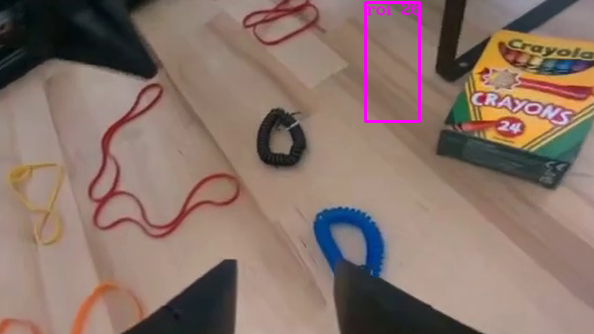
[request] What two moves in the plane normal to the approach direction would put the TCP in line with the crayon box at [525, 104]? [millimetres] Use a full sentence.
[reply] Pointing the fingers straight at the crayon box at [525, 104] calls for a shift of 154 millimeters to the right and 36 millimeters up.
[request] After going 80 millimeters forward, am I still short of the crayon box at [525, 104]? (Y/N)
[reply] Y
